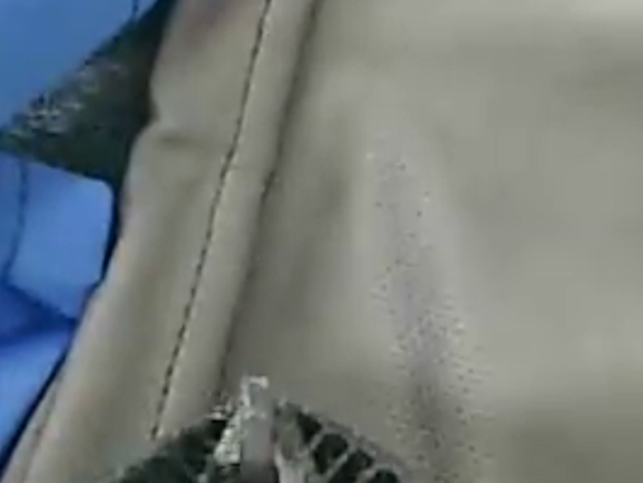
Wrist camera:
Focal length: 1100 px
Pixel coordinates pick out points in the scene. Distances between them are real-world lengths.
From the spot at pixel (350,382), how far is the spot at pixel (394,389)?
5 mm.
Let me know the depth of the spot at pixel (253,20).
139 mm.
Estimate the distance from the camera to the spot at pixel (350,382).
135 mm.
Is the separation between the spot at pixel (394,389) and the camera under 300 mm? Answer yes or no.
Yes.
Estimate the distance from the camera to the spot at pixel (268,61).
137 mm.
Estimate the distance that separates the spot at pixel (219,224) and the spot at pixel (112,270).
15 mm.
